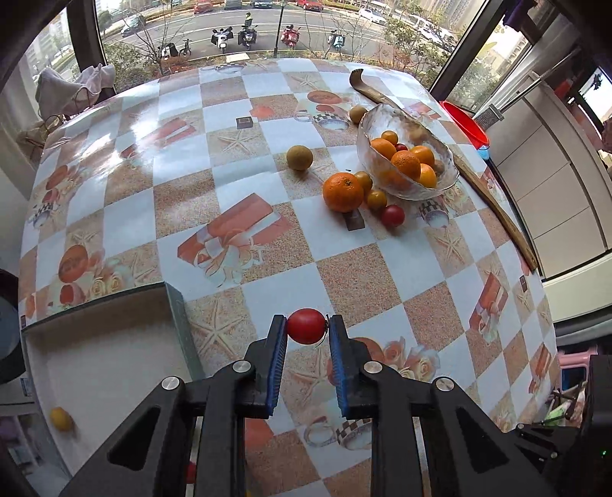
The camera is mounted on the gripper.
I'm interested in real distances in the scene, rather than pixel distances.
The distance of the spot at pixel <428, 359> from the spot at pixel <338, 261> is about 13.2 centimetres.
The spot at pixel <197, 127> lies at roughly 23.3 centimetres from the camera.
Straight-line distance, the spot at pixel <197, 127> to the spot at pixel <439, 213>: 31.7 centimetres.
